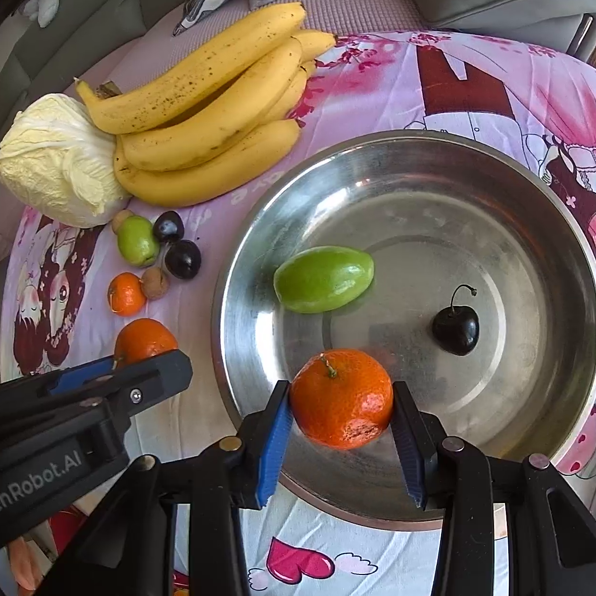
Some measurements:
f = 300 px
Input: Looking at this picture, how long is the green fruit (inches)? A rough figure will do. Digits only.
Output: 2
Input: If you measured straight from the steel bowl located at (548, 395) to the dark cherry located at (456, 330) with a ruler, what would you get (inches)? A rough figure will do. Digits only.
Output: 3
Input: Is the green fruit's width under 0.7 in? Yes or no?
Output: no
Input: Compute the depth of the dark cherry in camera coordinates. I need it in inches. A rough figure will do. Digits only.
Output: 6
